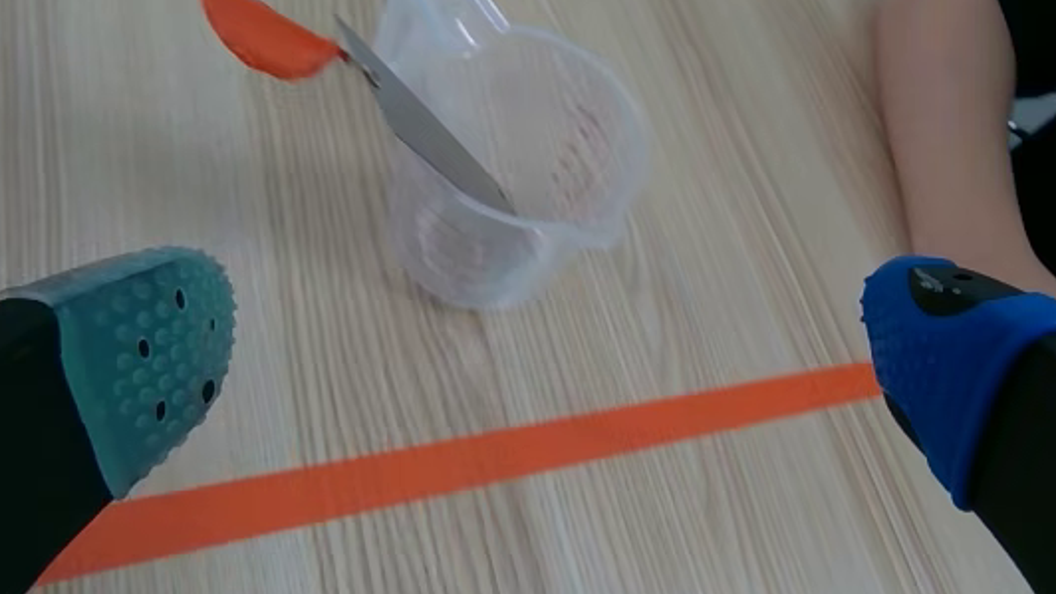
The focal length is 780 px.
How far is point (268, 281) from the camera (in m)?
0.30
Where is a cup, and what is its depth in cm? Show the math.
Position in the image: (536, 108)
Edge pixels: (505, 19), (527, 298)
Size in the image = sqrt((527 - 505)^2 + (298 - 19)^2) = 280 px
True size: about 11.1 cm
Depth = focal length * true size / size in the image = 780 * 11.1 / 280 = 30.9 cm
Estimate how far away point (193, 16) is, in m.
0.34
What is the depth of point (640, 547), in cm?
30.9
